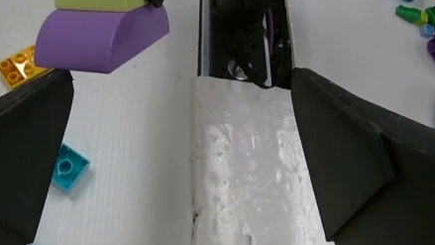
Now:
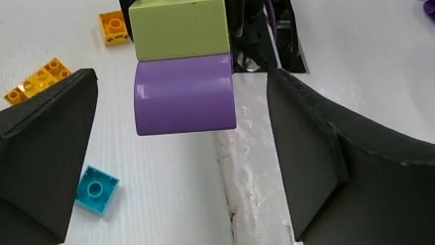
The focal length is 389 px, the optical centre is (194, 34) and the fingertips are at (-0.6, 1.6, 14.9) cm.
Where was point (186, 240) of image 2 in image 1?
[146, 231]
